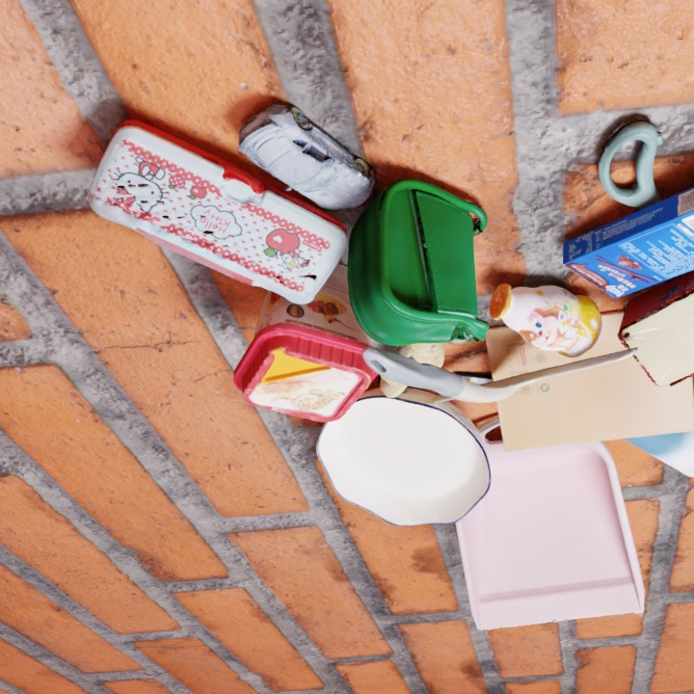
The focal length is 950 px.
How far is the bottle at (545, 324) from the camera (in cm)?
92.4
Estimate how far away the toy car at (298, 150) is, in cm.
76.6
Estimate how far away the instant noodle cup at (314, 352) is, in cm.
88.3
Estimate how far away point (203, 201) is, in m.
0.750
